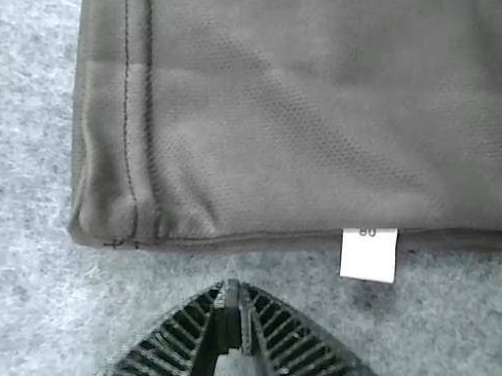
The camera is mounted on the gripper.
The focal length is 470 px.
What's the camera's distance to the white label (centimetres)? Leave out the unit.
12.4
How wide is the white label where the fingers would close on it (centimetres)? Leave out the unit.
1.4
